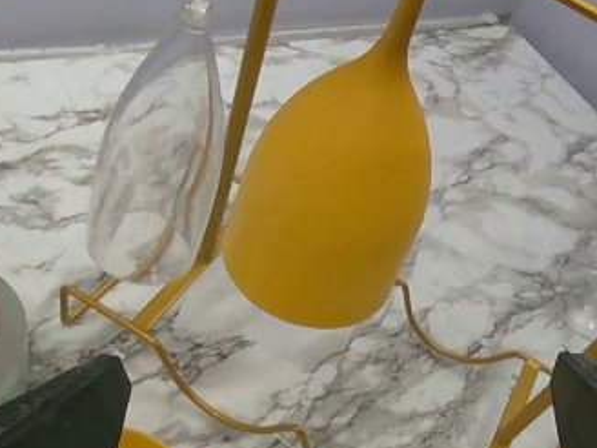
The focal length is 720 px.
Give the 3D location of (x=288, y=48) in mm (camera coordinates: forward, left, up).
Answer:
(769, 9, 183)

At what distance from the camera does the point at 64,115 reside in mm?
615

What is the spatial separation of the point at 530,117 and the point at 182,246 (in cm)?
57.2

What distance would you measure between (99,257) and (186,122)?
87 mm

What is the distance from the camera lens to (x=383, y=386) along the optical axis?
507 millimetres

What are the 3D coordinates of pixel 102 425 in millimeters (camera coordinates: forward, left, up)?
(137, 37, -38)

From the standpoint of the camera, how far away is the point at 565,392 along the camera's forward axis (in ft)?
0.45

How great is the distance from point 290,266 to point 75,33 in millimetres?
474

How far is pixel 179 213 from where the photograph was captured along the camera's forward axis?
336 mm

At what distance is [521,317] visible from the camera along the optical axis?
0.59m

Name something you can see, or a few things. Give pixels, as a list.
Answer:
- wine glass rack (261,15)
- yellow glass (330,179)
- clear glass (155,144)

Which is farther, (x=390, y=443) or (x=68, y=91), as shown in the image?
(x=68, y=91)

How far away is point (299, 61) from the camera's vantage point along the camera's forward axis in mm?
759

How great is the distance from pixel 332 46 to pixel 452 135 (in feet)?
0.55

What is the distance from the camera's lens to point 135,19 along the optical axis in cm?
70.0

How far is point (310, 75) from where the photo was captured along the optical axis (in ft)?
2.45

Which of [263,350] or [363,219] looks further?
[263,350]

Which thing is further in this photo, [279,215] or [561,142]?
[561,142]
